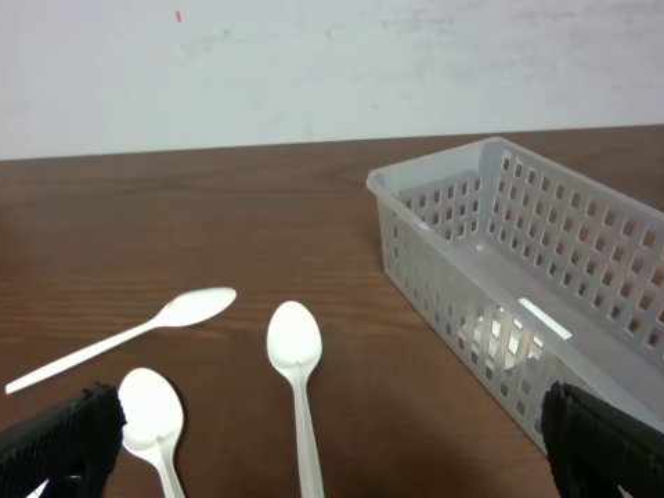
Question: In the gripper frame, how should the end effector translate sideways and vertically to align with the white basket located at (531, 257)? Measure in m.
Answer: right by 0.165 meters; down by 0.093 meters

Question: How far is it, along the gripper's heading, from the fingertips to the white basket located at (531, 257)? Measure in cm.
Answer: roughly 25.1 centimeters

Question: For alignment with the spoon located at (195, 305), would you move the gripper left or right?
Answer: left

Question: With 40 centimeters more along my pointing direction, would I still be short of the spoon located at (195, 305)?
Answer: no

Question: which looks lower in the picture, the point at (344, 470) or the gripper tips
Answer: the point at (344, 470)

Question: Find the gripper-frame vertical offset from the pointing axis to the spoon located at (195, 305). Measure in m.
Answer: down by 0.126 meters

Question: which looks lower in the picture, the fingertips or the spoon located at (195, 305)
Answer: the fingertips

